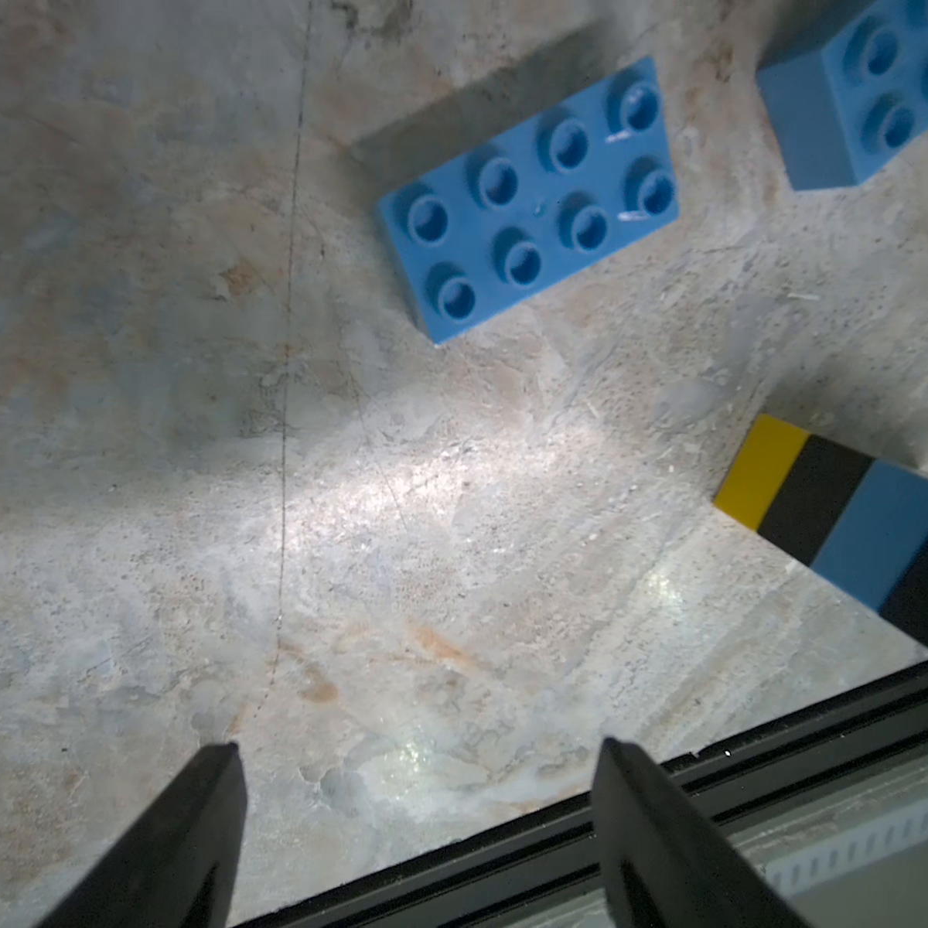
Query: With pixel x increasing to the right, is the image centre's x minus the square blue brick at (864, 95)'s x-coordinate negative or positive?
Result: negative
Query: If a tool sweeps the long brick at (525, 202) leftward in the camera image, does the long brick at (525, 202) get closer to the square blue brick at (864, 95)?
Result: no
